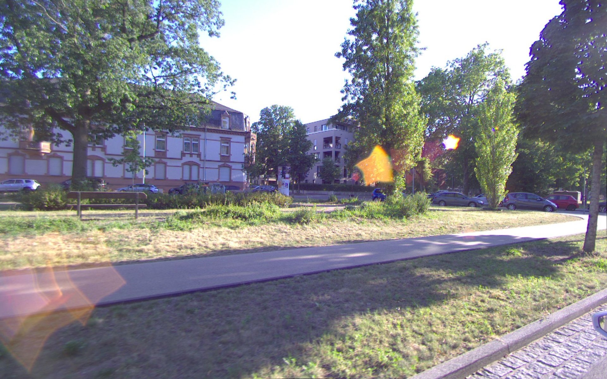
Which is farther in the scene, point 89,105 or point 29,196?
point 89,105

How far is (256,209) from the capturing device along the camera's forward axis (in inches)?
416

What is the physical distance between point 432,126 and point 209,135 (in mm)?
32245

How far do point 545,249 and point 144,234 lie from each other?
31.2ft

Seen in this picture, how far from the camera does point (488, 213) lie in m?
16.2

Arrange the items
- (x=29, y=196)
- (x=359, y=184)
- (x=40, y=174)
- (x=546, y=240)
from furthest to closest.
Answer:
(x=359, y=184) → (x=40, y=174) → (x=29, y=196) → (x=546, y=240)

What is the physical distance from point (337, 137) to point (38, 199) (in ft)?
189

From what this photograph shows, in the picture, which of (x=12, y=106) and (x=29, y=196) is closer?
(x=29, y=196)

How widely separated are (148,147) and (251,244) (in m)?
41.0

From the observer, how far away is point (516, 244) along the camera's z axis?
8.12 meters

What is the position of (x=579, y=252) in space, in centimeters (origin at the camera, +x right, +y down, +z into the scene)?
(633, 136, 719)

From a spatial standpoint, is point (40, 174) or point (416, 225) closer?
point (416, 225)

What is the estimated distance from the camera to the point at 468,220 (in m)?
13.4

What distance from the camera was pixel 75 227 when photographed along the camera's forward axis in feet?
24.4

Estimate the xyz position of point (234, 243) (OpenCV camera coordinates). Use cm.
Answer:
(-163, 114, 714)

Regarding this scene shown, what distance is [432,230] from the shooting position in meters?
10.6

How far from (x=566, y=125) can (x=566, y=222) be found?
1084 centimetres

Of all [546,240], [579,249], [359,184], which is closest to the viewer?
[579,249]

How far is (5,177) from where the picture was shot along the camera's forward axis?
35471 mm

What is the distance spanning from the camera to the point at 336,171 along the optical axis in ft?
199

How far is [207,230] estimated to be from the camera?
315 inches

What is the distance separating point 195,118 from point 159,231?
26234 millimetres

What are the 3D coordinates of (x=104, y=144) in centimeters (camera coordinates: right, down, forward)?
(-2579, -583, 3989)
